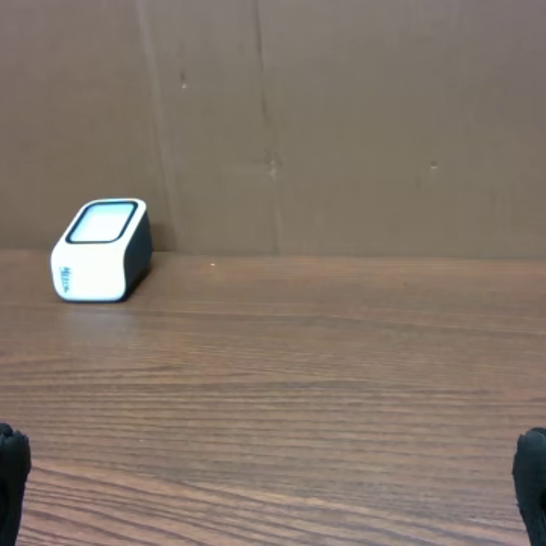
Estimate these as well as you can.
Q1. Estimate the camera's range to the white barcode scanner. Measure in millimetres.
A1. 549 millimeters

Q2. How wide is the white barcode scanner from the gripper's point of view (millimetres)?
A2. 111 millimeters

